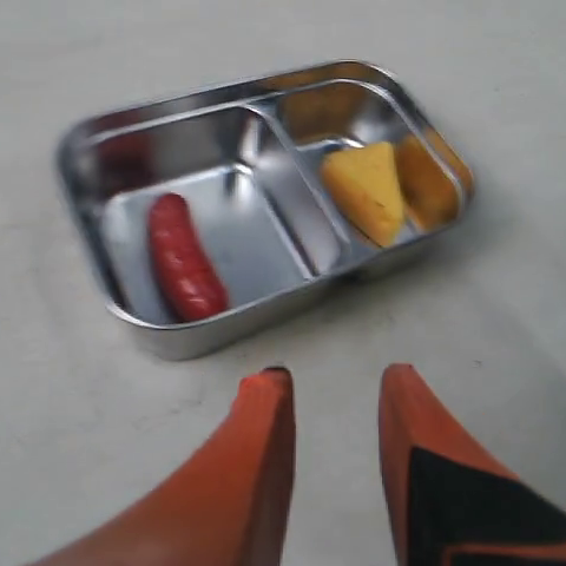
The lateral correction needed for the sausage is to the left.
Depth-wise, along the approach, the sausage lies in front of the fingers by 18.7 centimetres.
